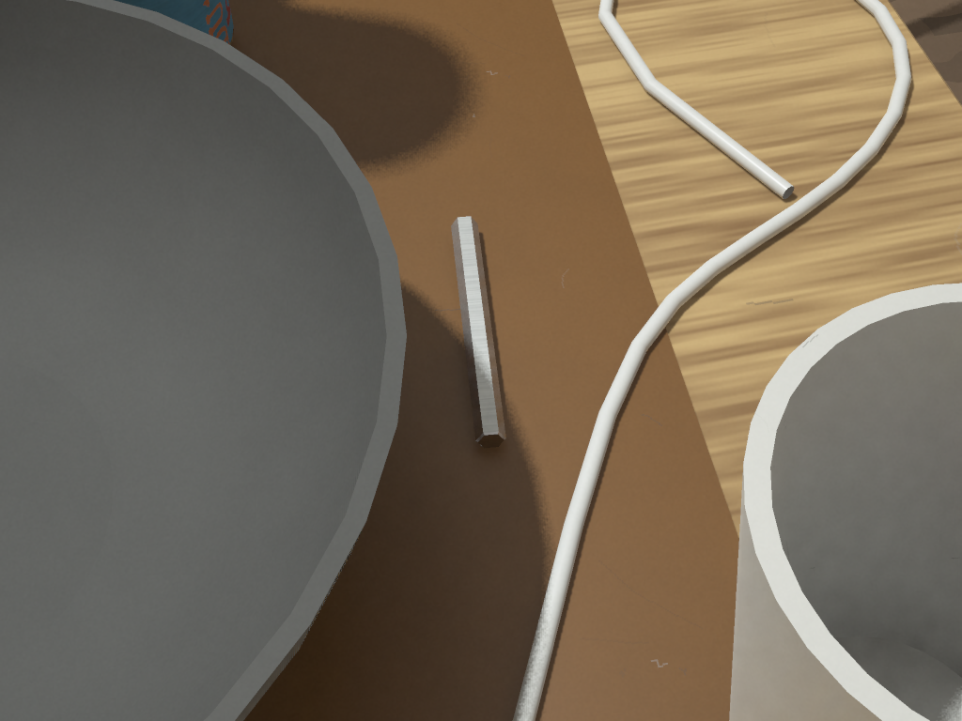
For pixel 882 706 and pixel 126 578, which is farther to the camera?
pixel 126 578

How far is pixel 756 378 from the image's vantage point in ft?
0.81

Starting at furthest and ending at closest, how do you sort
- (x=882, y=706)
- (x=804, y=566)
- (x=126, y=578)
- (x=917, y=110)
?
1. (x=917, y=110)
2. (x=126, y=578)
3. (x=804, y=566)
4. (x=882, y=706)

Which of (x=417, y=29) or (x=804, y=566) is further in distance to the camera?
(x=417, y=29)

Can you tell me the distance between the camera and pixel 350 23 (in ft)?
1.03

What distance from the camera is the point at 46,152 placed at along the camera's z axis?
0.824 ft

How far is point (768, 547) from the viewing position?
134 mm

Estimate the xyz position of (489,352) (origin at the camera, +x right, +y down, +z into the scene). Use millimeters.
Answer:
(2, -2, 244)

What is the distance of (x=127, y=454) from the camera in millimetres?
230

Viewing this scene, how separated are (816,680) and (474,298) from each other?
0.14 metres

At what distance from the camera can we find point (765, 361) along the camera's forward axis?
24.8cm

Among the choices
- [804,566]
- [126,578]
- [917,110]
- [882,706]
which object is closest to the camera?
[882,706]

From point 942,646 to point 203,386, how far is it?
0.14 metres

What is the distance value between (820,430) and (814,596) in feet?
0.14

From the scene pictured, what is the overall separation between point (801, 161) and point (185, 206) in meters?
0.14

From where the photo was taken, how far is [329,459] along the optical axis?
20.0 centimetres

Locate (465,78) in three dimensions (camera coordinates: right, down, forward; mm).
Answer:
(-4, -68, 301)

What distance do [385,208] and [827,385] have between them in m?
0.14

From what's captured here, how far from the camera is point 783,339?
252 millimetres

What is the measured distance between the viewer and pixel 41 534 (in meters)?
0.22

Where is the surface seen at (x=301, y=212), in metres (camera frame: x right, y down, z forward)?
(-0.032, -0.026, 0.223)

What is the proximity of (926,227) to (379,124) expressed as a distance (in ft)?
0.41
